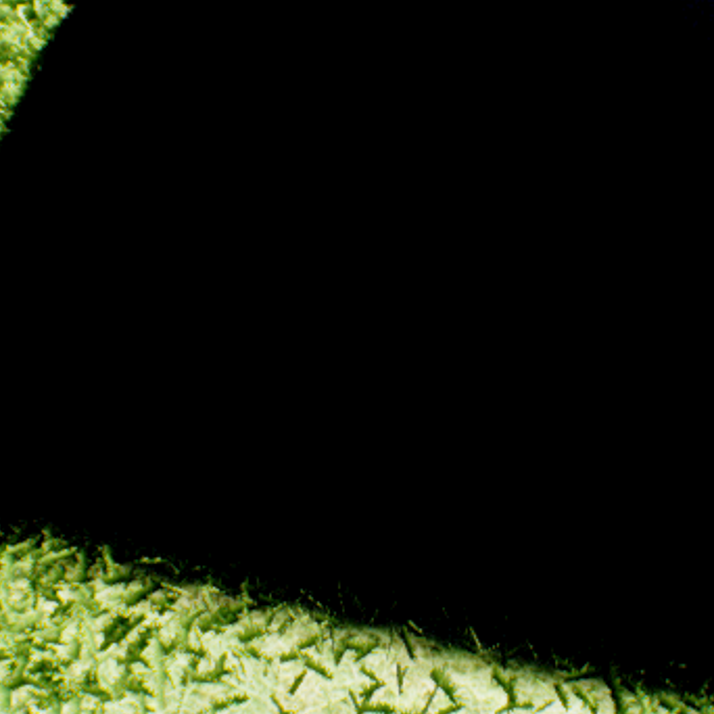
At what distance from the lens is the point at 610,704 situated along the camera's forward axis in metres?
2.18

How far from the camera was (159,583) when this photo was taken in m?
2.43

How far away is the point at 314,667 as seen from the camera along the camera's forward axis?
226 cm

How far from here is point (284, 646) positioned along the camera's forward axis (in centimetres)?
232

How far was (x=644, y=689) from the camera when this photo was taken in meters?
2.20
